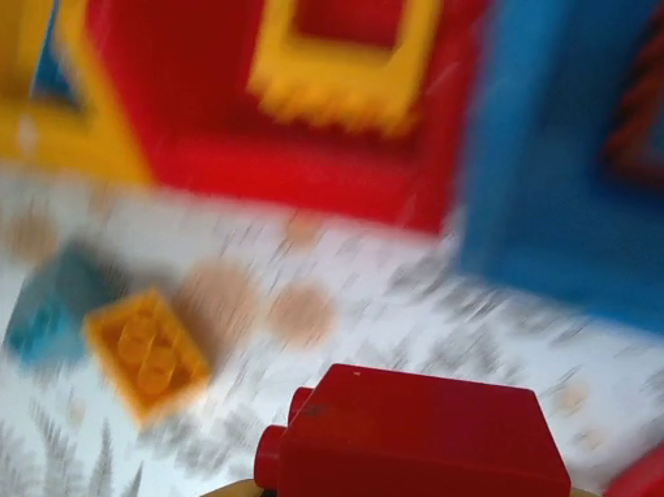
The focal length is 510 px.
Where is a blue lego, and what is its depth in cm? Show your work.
Position in the image: (70, 286)
Opposite edges: (28, 366), (89, 256)
Size in pixels = √((89 - 28)² + (366 - 256)²) = 126 px
Real size ≈ 5.8 cm
Depth = focal length × real size / size in pixels = 510 × 5.8 / 126 = 23.5 cm
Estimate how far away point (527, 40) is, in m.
0.10
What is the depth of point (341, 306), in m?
0.22
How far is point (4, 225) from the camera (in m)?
0.26
